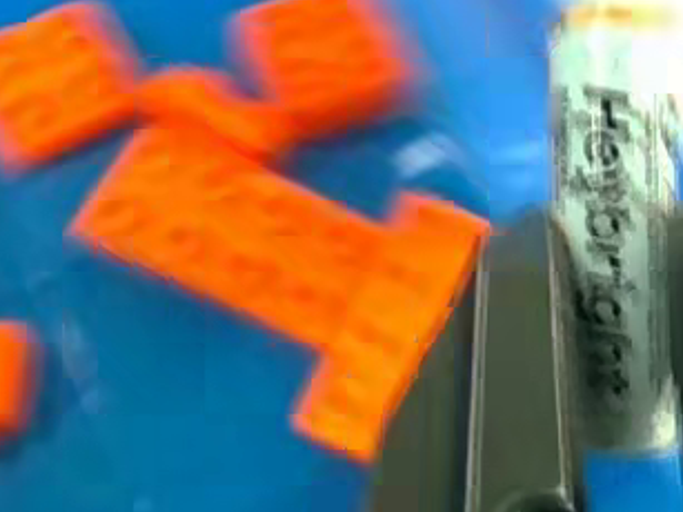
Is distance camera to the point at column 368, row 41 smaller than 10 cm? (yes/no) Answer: No.
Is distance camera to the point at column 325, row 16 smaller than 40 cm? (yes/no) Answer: Yes.
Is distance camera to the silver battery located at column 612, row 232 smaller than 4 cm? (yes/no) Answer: No.
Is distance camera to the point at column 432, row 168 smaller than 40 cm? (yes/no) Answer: Yes.
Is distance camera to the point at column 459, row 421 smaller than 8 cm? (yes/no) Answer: Yes.
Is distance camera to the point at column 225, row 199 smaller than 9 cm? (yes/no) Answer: No.
